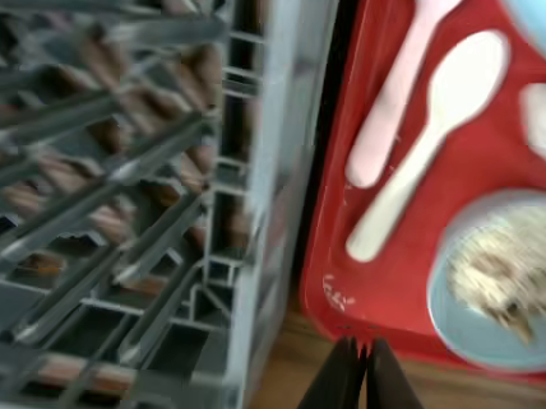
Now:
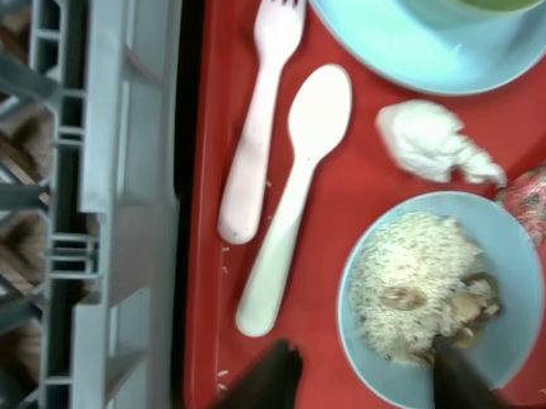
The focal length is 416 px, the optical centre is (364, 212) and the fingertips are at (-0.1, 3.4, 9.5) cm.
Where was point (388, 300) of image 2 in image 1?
[479, 263]
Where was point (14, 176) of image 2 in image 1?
[190, 100]
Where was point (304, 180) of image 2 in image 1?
[431, 144]
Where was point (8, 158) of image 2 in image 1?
[185, 80]
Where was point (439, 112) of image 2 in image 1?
out of view
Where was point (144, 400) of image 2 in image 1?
[274, 302]
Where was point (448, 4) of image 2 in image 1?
out of view
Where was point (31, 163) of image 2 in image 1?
[202, 86]
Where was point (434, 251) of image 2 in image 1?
[538, 233]
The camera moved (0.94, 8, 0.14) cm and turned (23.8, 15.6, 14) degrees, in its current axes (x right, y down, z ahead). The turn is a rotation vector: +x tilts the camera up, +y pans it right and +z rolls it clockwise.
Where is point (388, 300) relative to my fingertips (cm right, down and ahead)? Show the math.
In image 1: (479, 263)
Lens distortion: small
Without the rotation = (479, 263) rotated by (-23.8, -15.6, -14) degrees = (402, 432)
Disparity in y = 432 − 300 = 132 px
Pixels from centre = 432 − 212 = 220 px
Depth = (focal length × move down − pixels from centre × move ahead) ÷ disparity = (416 × 8 − 220 × 0.14) ÷ 132 = (3328 − 30.8) ÷ 132 = 3297.2 ÷ 132 = 25.0 cm
Right of the camera = (x − centre x) × depth ÷ focal length = (388 − 364) × 25.0 ÷ 416 = 1.4 cm
Down from the camera = (y − centre y) × depth ÷ focal length = (300 − 212) × 25.0 ÷ 416 = 5.3 cm
From the fingertips = (right, down, depth) − fingertips = (1.4, 5.3, 25.0) − (-0.1, 3.4, 9.5) = (1.5, 1.9, 15.5) cm
Is that point where the fingertips would close? no
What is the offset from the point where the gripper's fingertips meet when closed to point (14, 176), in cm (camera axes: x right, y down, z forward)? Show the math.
In image 1: (190, 100)
Lens distortion: small
Without the rotation = (190, 100) rotated by (-23.8, -15.6, -14) degrees = (32, 341)
Disparity in y = 341 − 176 = 165 px
Pixels from centre = 341 − 212 = 129 px
Depth = (focal length × move down − pixels from centre × move ahead) ÷ disparity = (416 × 8 − 129 × 0.14) ÷ 165 = (3328 − 18.06) ÷ 165 = 3309.94 ÷ 165 = 20.1 cm
Right of the camera ≈ -17.2 cm
Down from the camera ≈ -1.8 cm
From the fingertips = (right, down, depth) − fingertips = (-17.2, -1.8, 20.1) − (-0.1, 3.4, 9.5) = (-17.1, -5.2, 10.6) cm
Is that point where the fingertips would close? no
